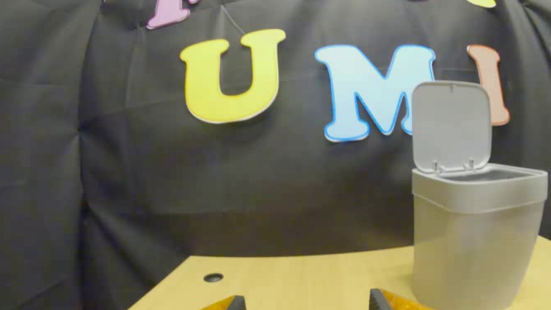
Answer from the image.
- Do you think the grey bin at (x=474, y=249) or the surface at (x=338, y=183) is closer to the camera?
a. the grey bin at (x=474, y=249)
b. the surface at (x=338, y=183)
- a
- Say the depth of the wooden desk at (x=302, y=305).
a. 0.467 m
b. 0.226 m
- a
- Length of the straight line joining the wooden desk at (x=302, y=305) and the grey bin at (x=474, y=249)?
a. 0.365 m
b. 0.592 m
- a
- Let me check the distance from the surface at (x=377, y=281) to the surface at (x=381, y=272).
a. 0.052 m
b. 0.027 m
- a
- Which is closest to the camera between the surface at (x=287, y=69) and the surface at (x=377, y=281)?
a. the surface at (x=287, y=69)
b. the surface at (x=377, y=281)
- b
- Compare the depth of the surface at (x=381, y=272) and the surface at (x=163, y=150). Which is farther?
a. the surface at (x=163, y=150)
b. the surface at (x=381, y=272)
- a
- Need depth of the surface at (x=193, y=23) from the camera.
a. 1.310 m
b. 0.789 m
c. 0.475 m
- b
